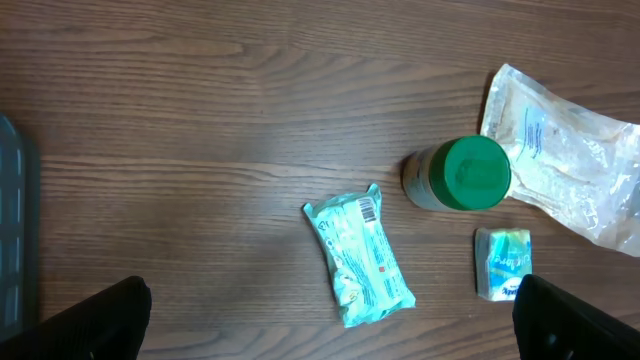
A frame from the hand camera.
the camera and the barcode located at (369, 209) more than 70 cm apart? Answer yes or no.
No.
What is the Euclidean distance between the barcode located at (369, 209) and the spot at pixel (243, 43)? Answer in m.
~0.213 m.
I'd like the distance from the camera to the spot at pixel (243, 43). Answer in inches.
~13.1 in.
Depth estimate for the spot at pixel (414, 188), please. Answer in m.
~0.323 m.
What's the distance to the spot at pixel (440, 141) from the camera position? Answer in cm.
~36.7 cm.
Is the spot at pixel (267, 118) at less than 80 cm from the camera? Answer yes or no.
Yes.
